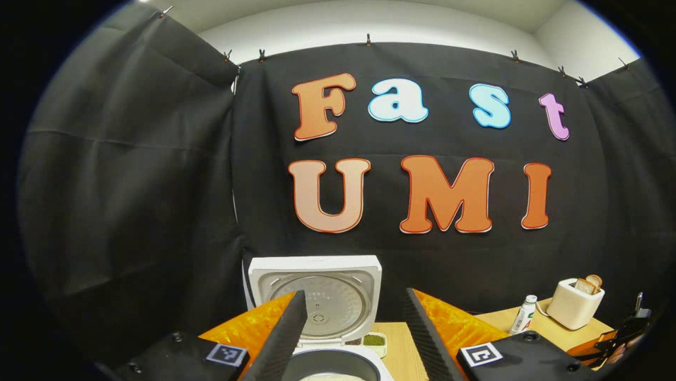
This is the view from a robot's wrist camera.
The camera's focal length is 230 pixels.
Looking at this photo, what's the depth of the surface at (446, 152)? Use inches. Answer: 29.1 inches.
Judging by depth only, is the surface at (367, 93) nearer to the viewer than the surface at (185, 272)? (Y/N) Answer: N
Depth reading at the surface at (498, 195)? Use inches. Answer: About 27.3 inches from the camera.
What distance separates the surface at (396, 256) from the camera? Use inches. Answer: Estimated at 29.8 inches.
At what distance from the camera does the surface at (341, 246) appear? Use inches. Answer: Approximately 31.4 inches.
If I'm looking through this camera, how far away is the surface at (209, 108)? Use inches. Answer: About 29.3 inches from the camera.
